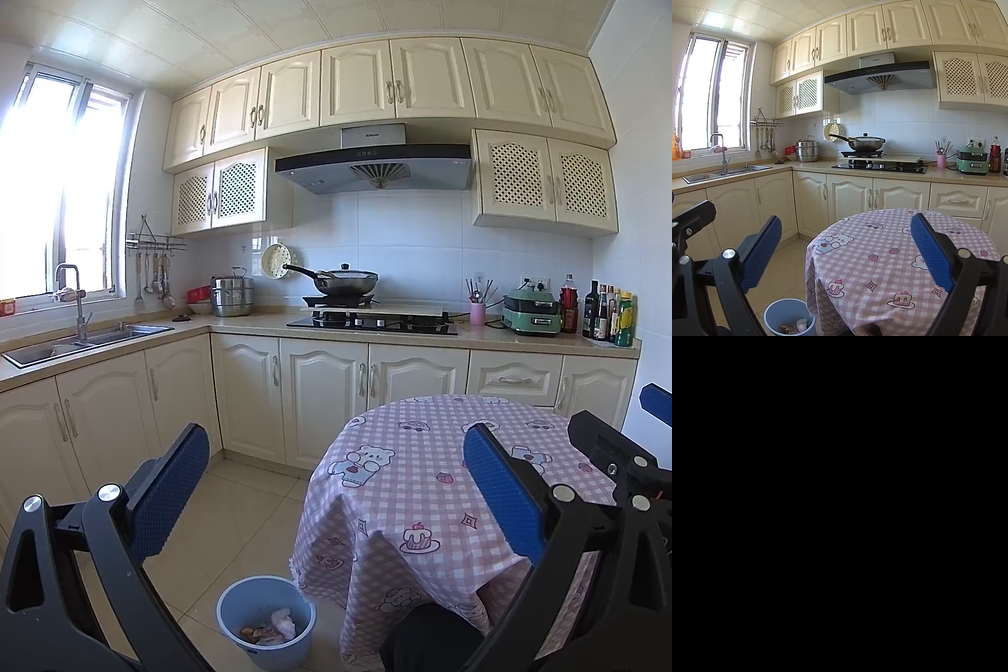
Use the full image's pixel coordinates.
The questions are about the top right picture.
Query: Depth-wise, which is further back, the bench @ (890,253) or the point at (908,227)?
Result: The point at (908,227)
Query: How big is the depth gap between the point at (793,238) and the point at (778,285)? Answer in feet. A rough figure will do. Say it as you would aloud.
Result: Two feet
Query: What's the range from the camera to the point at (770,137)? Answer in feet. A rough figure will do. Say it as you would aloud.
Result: Seven feet
